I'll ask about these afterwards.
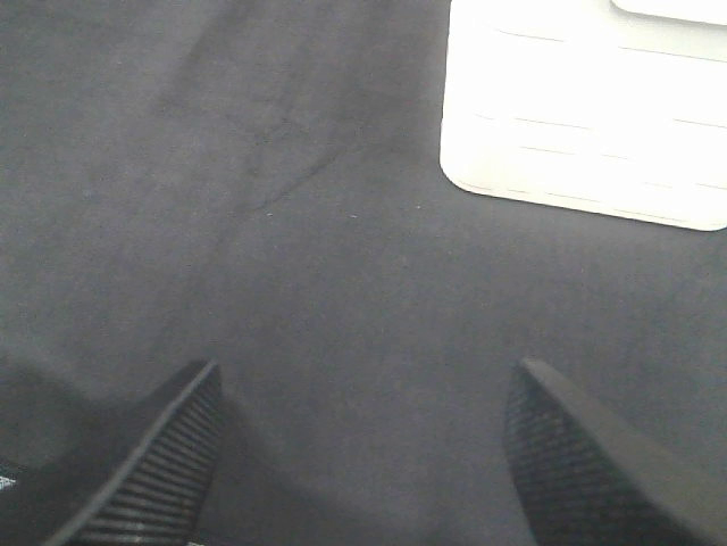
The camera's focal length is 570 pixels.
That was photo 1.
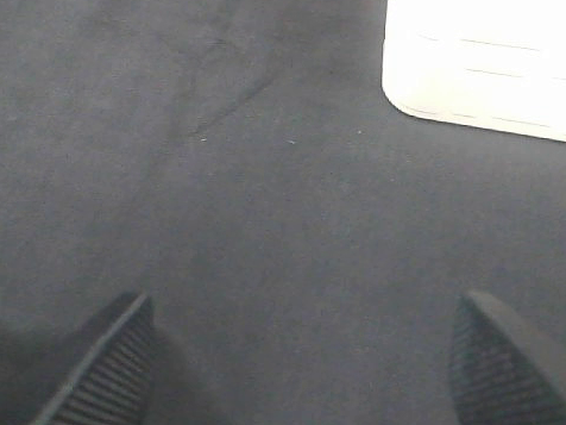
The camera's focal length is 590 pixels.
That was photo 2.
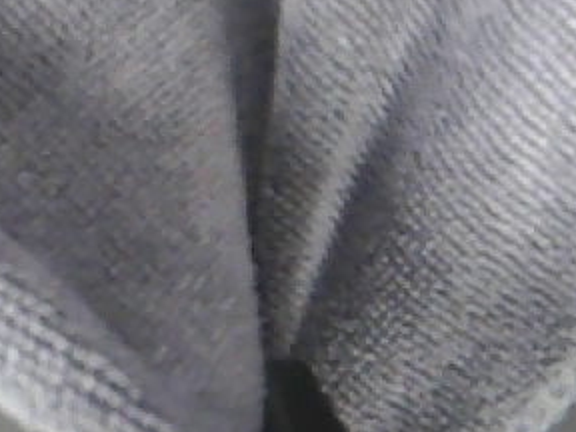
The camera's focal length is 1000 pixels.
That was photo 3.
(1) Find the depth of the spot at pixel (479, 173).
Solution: About 141 mm
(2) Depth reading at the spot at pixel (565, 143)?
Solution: About 138 mm
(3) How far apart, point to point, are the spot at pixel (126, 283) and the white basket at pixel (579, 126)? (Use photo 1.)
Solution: About 302 mm
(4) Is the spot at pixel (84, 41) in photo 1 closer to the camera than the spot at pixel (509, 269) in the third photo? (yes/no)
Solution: No
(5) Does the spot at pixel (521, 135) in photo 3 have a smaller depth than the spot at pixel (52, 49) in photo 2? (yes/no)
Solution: Yes
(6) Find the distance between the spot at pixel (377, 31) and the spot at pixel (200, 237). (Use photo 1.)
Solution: About 268 mm
